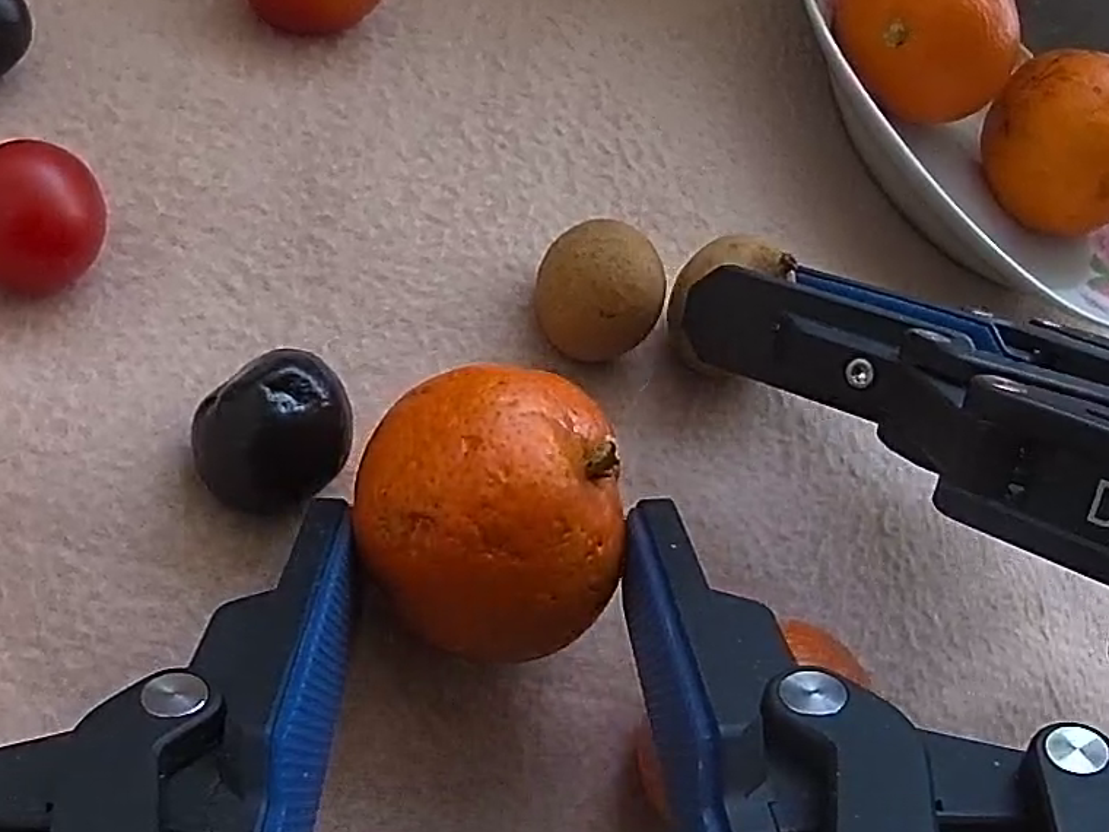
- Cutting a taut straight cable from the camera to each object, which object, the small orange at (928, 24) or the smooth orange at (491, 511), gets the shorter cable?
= the smooth orange
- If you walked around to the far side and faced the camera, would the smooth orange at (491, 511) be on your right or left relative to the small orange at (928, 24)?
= right
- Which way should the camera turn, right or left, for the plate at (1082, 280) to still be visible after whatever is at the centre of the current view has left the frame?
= right
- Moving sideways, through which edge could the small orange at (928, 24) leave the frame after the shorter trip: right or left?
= right
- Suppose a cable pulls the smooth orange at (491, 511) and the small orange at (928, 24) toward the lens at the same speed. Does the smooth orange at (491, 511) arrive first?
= yes
